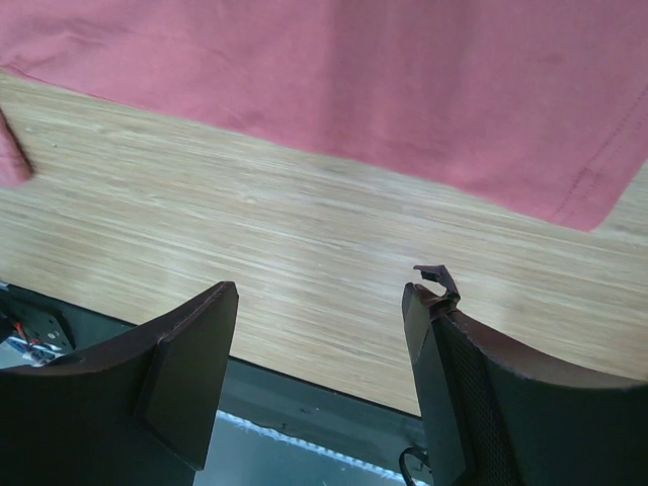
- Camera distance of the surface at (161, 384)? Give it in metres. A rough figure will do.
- 0.08 m
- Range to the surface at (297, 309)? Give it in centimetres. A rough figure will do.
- 31 cm
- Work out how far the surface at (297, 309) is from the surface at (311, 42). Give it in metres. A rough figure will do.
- 0.19 m
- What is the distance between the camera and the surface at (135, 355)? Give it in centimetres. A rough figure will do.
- 8 cm
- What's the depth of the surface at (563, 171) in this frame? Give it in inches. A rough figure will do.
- 7 in
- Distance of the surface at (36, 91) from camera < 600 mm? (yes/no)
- yes
